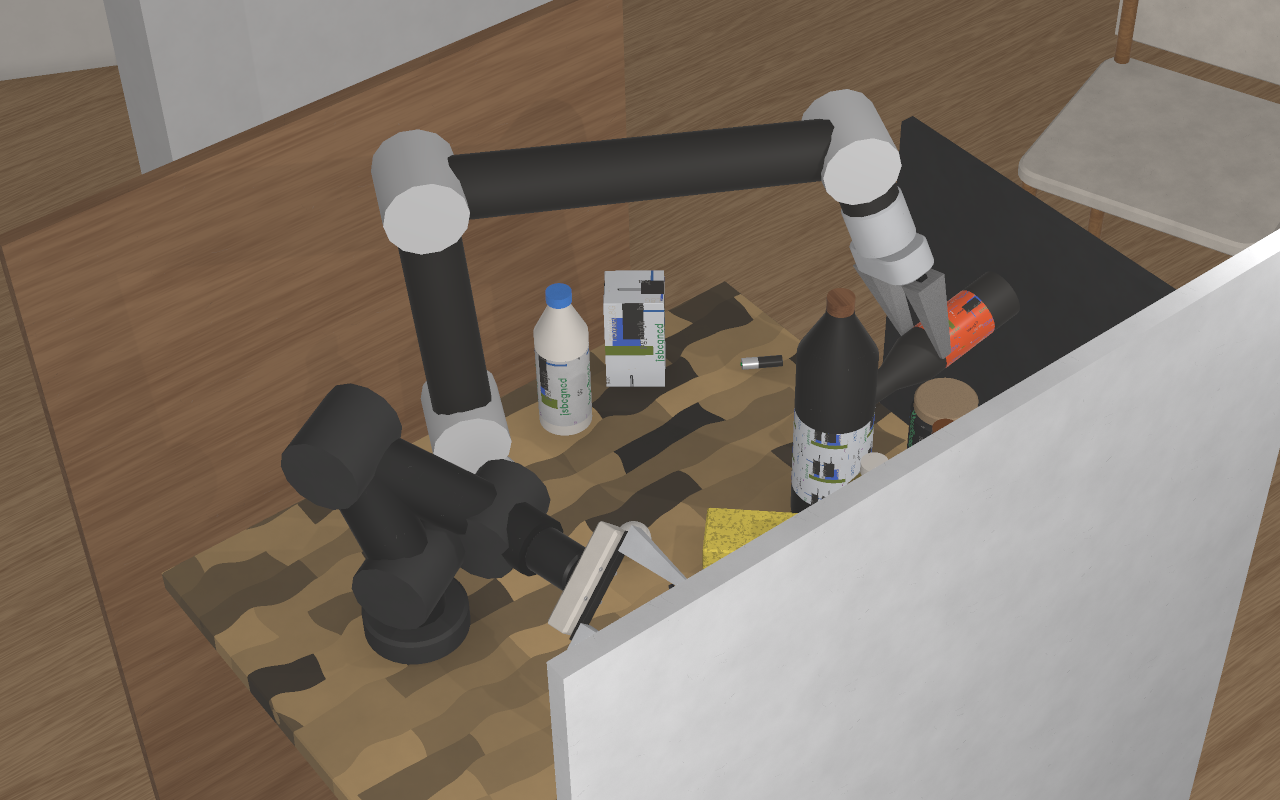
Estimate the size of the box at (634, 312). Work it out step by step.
Actual size: about 14.5 cm
Endpoints: (634, 271), (634, 386)
Size in the image = 386 - 271 = 115 px
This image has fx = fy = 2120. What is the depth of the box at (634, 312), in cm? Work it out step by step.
Depth = focal length * actual size / size in the image = 2120 * 14.5 / 115 = 267.3 cm
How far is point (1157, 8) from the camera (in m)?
3.752
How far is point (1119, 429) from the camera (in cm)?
180.0
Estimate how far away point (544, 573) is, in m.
2.212
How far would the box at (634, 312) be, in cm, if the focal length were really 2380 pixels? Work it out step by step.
Depth = focal length * actual size / size in the image = 2380 * 14.5 / 115 = 300.1 cm
